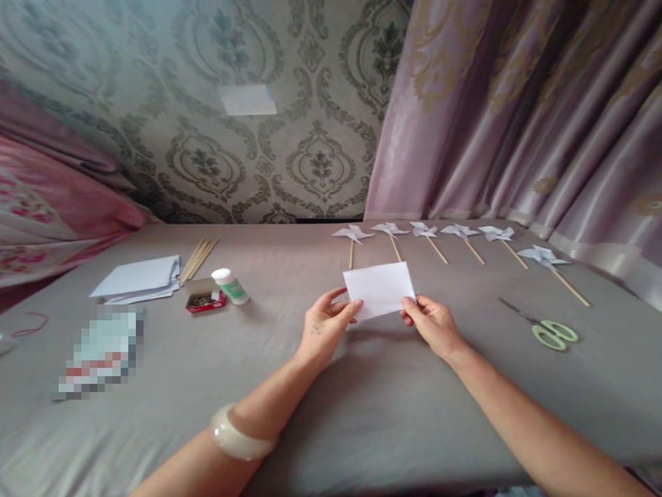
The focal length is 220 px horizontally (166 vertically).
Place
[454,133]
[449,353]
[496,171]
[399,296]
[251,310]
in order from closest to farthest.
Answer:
[449,353]
[399,296]
[251,310]
[454,133]
[496,171]

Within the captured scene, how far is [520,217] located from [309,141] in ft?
2.60

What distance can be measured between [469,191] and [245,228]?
0.73 m

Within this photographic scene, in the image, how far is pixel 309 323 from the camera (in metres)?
0.31

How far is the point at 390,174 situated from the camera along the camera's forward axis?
0.63 m

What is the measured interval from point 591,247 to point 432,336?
614 mm

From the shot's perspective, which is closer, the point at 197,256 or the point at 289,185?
the point at 197,256

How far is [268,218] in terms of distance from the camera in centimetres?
91.1

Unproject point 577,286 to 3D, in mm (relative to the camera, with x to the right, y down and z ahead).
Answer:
(559, 113, 428)

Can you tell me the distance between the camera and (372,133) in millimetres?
642

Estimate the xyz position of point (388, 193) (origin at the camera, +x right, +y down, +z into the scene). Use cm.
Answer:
(18.4, -22.8, 68.3)

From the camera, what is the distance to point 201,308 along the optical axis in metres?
0.43

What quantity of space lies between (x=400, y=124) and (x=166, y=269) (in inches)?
27.62

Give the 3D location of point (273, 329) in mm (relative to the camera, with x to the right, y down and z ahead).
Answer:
(-93, 182, 383)

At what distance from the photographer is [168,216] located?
0.94m

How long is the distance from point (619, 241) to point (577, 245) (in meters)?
0.08

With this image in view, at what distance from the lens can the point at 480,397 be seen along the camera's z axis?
0.24 m

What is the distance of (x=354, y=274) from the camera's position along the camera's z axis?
1.113 feet

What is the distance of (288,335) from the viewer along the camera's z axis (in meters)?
0.37

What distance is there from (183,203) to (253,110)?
49.8 cm

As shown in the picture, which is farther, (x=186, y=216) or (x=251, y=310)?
(x=186, y=216)

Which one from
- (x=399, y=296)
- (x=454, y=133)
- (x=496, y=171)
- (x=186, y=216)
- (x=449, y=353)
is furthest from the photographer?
(x=186, y=216)

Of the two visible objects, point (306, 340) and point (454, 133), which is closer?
point (306, 340)
